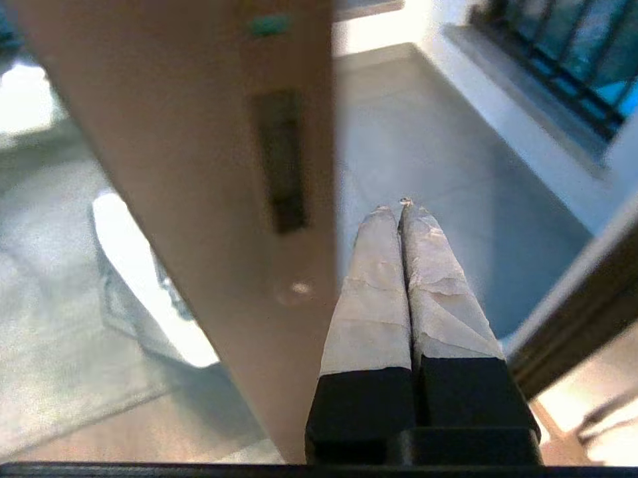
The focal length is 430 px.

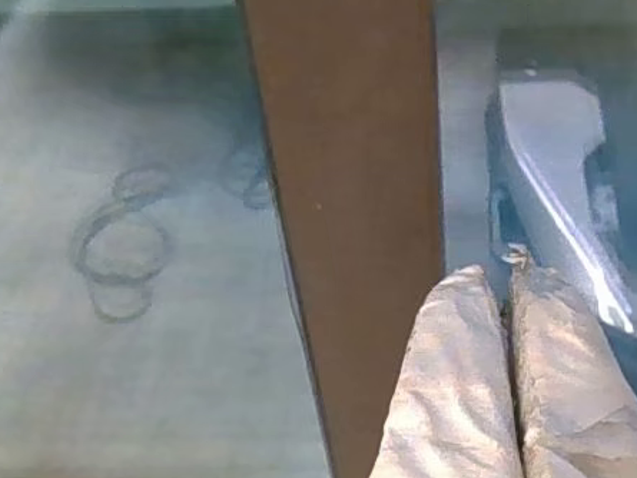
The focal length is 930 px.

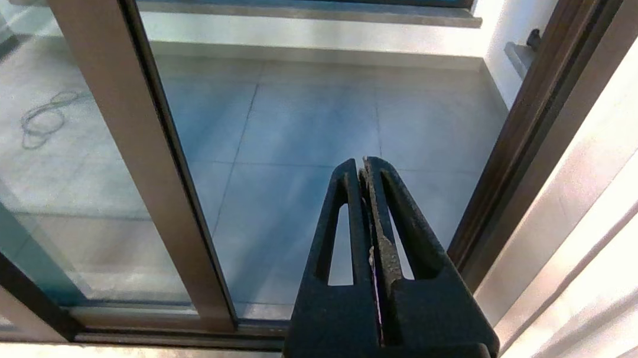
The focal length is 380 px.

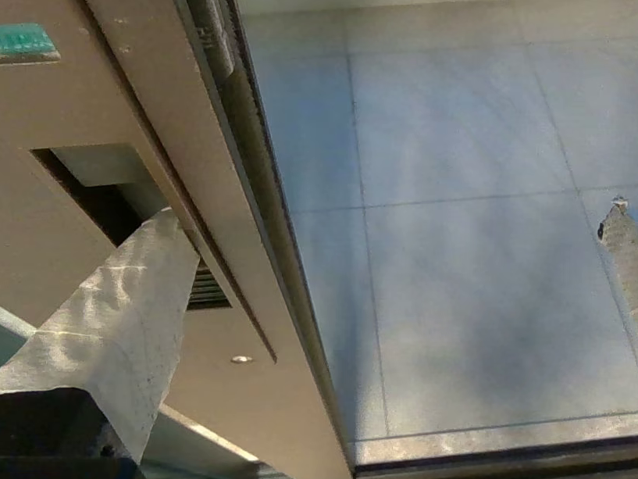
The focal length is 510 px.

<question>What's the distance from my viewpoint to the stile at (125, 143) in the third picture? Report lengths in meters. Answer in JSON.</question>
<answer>{"value_m": 0.59}</answer>
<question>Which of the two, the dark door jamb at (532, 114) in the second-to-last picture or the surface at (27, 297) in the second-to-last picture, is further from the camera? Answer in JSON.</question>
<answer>{"value": "surface at (27, 297) in the second-to-last picture"}</answer>
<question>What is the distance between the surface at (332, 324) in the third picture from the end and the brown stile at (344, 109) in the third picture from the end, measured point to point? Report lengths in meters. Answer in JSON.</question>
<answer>{"value_m": 0.15}</answer>
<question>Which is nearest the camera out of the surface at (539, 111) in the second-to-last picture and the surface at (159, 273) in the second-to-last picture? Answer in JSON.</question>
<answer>{"value": "surface at (539, 111) in the second-to-last picture"}</answer>
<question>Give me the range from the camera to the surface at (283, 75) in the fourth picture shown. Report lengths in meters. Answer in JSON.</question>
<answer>{"value_m": 1.61}</answer>
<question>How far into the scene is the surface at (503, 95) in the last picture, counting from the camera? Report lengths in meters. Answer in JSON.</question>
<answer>{"value_m": 1.50}</answer>
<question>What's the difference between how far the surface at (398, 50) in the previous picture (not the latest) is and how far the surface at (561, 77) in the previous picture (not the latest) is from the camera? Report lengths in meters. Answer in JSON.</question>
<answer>{"value_m": 1.57}</answer>
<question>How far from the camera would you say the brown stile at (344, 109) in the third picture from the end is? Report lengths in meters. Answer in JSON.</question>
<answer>{"value_m": 0.44}</answer>
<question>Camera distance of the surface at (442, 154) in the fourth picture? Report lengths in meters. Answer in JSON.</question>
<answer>{"value_m": 1.42}</answer>
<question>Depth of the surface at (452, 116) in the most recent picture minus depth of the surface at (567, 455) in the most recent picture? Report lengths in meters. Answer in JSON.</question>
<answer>{"value_m": 0.47}</answer>
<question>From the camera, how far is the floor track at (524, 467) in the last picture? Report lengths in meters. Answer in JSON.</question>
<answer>{"value_m": 1.01}</answer>
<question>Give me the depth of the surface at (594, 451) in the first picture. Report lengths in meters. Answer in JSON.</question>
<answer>{"value_m": 0.96}</answer>
